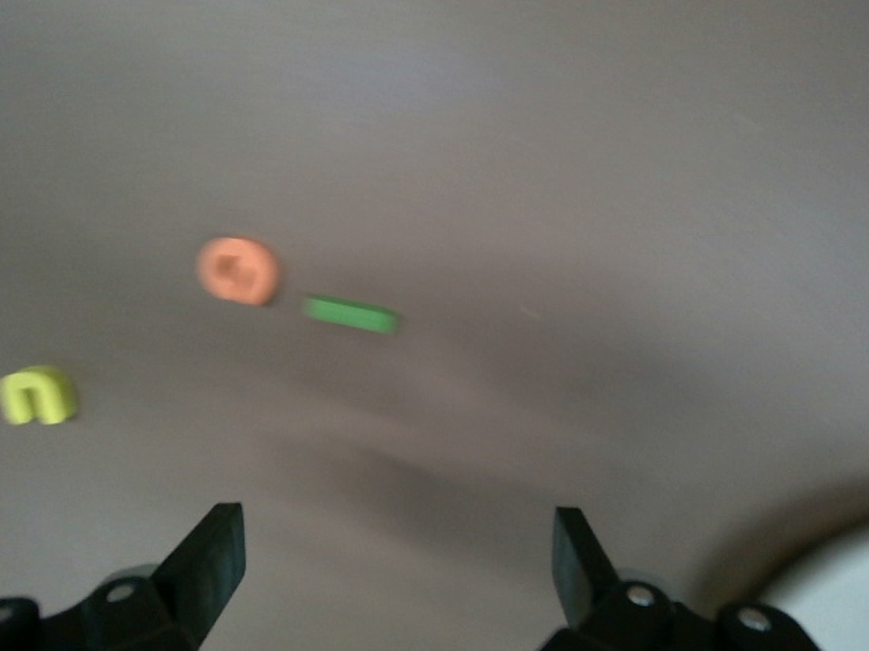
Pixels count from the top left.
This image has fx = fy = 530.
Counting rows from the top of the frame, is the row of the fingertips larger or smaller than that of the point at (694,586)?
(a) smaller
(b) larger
a
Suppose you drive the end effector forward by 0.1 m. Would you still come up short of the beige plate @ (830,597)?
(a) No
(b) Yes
a
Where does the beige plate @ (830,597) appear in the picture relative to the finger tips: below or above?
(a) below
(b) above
a
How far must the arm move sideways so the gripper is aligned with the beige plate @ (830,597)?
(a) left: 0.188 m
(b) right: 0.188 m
b
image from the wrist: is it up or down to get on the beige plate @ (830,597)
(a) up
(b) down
b
